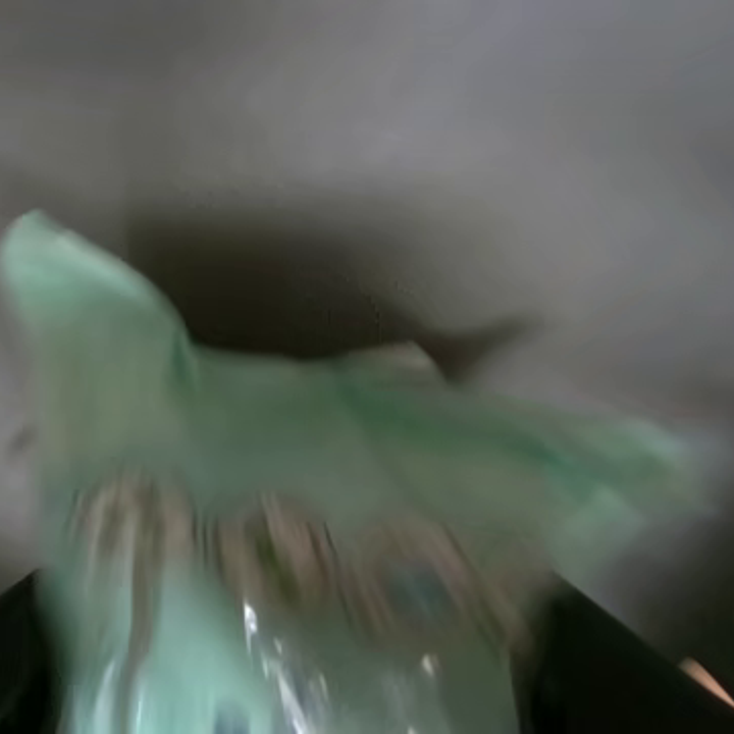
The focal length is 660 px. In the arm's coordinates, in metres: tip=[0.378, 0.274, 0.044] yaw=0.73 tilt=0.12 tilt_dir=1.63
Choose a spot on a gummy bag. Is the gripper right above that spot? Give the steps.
Gummy bag: pixel (317, 516)
Going straight down, the gripper lands at: (280, 603)
Gap right in the picture ≈ 0.005 m
Gap up in the picture ≈ 0.014 m
Picture right, in the arm's axes = (cos(yaw), sin(yaw)) = (cos(0.73), sin(0.73)) = (0.745, 0.667)
Picture up, in the arm's axes = (-sin(yaw), cos(yaw)) = (-0.667, 0.745)
Move = gap right × picture right + gap up × picture up = 0.005 × (0.745, 0.667) + 0.014 × (-0.667, 0.745) = (-0.006, 0.014) m
New position = tip + move = (0.378, 0.274) + (-0.006, 0.014) = (0.372, 0.288) m
Distance to move = √((-0.006)² + 0.014²) = 0.015 m
Lined up (within 0.02 m)? 0.015 < 0.02, so yes
